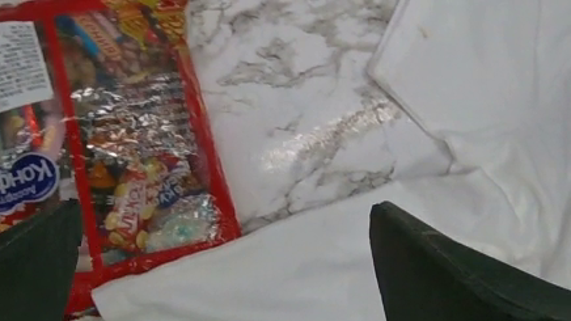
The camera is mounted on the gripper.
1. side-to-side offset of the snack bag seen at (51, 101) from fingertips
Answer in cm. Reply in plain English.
Approximately 11.8 centimeters left.
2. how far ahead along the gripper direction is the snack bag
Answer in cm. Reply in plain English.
It's 15.3 centimeters.
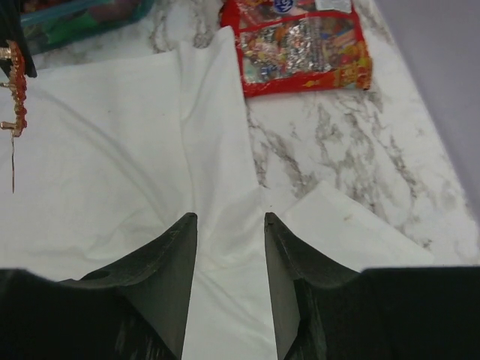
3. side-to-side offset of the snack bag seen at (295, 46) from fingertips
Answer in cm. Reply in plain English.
Approximately 9.0 centimeters right.
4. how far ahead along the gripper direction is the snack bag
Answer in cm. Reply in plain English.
It's 35.9 centimeters.
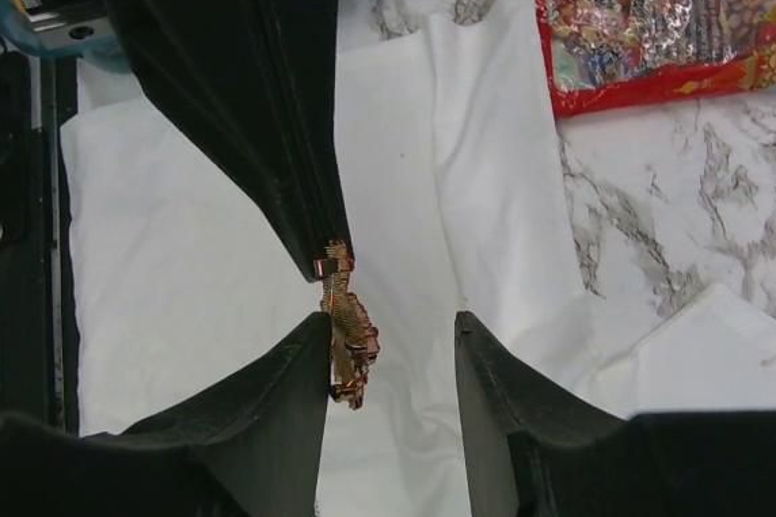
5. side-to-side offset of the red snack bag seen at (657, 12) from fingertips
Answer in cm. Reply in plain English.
Approximately 19.3 centimeters right.
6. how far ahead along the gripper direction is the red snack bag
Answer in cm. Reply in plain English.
It's 31.6 centimeters.
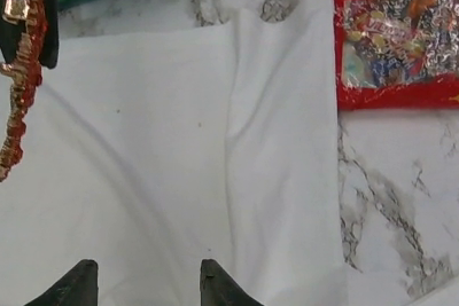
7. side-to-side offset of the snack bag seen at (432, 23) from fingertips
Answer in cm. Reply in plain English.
Approximately 23.7 centimeters right.
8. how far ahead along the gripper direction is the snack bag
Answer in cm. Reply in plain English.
It's 28.9 centimeters.
